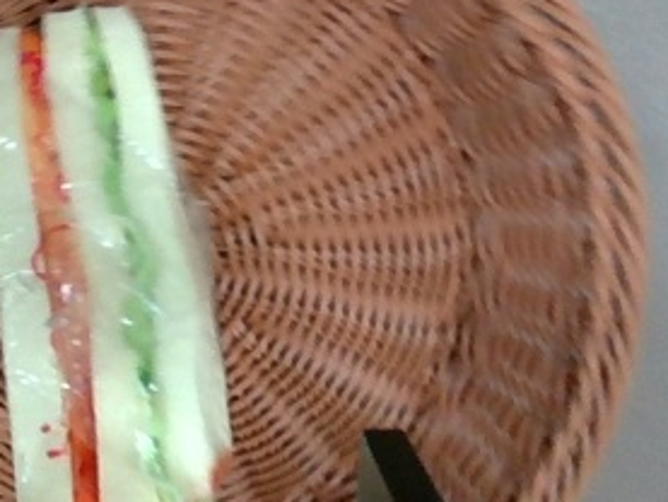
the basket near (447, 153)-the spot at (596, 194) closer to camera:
The spot at (596, 194).
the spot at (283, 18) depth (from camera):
11in.
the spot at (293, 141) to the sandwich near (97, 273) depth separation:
3in.
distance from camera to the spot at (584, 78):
10in.
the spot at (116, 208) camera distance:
9in.
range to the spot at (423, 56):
12in.
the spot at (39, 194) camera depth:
9in.
